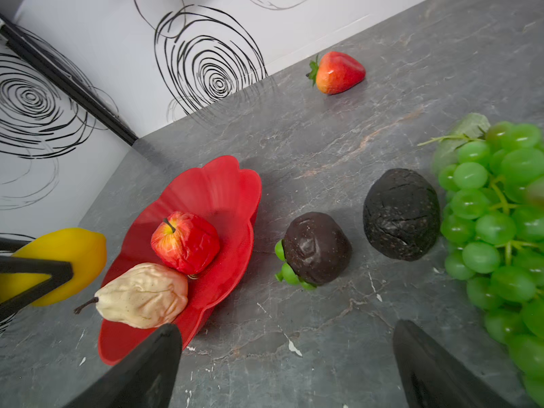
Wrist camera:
**Question:** Were the yellow lemon swapped with the green grapes at (522, 226), would the yellow lemon move toward the left side of the frame?
**Answer:** no

**Question:** If a cursor that belongs on the green grapes at (522, 226) sat on the yellow lemon instead, which way would it be off, left or right?
**Answer:** left

**Question:** Say someone nudges the avocado straight away from the middle of the picture. Would it slide left or right?
**Answer:** right

**Question:** Suppose a robot drags the avocado a little to the right. Relative to the image, is that away from the centre or toward the centre?
**Answer:** away from the centre

**Question:** Suppose a sound pulse were emitted from the camera. Which would it hit later, the beige pear or the green grapes at (522, 226)?
**Answer:** the beige pear

**Question:** Dragging both straight at the camera, does the green grapes at (522, 226) reach it before the yellow lemon?
**Answer:** yes

